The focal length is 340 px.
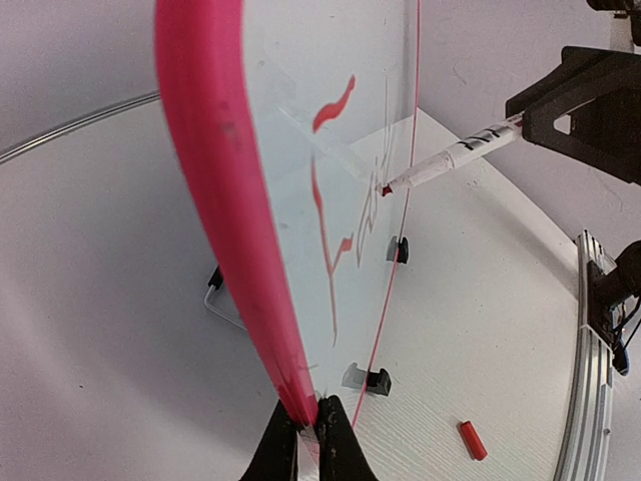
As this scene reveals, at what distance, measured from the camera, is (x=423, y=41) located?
638 millimetres

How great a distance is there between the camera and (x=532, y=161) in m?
0.618

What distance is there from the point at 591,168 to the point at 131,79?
2.803 ft

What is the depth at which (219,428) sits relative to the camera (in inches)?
8.47

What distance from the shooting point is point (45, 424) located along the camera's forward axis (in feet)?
0.545

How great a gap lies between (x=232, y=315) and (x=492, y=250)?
0.382 metres

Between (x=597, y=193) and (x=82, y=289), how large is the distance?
0.869 meters

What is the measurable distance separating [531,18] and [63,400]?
0.868 metres

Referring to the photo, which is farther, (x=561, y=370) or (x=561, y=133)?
(x=561, y=370)

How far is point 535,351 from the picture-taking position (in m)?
0.359

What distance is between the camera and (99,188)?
308 millimetres

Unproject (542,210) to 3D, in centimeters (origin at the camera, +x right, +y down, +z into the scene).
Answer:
(51.9, -5.3, 64.8)

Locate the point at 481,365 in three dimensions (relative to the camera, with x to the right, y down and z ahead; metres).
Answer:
(0.185, 0.143, 0.322)

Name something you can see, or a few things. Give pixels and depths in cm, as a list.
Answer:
- marker (456,154): 13.5 cm

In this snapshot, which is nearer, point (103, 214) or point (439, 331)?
point (103, 214)

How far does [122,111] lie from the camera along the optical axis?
1.284 ft

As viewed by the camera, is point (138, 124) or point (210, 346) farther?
point (138, 124)

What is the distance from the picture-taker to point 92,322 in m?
0.228
